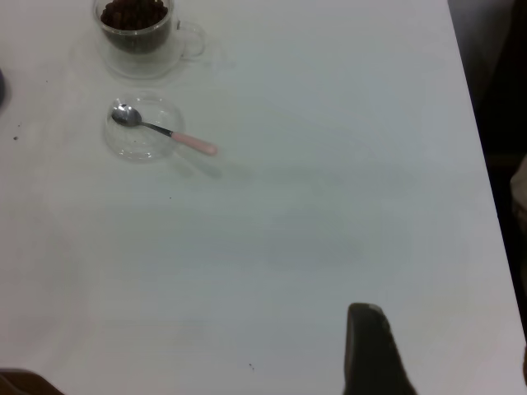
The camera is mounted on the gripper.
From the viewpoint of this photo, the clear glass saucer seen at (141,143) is 54.7 cm away.
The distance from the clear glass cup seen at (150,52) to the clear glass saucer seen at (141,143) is 11.1 cm.
